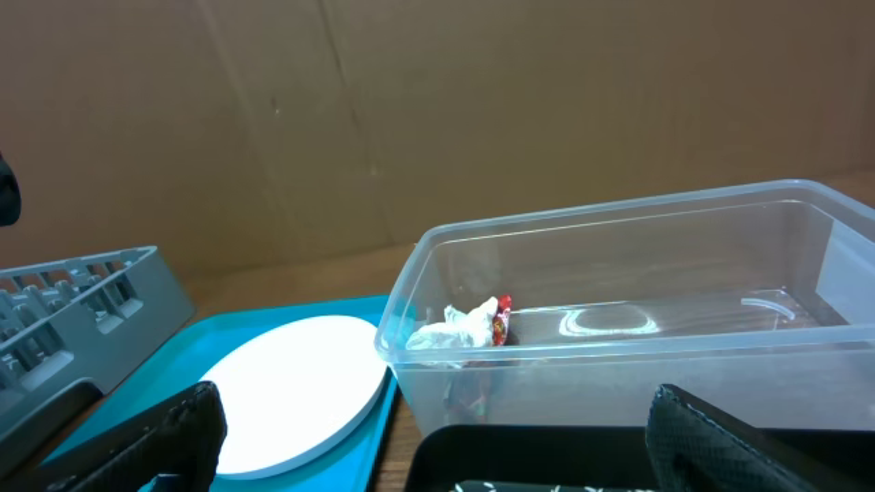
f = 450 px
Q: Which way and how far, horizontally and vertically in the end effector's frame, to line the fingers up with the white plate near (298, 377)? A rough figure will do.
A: 13 centimetres to the left; 22 centimetres down
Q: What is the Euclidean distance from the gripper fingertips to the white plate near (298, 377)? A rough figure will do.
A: 36 centimetres
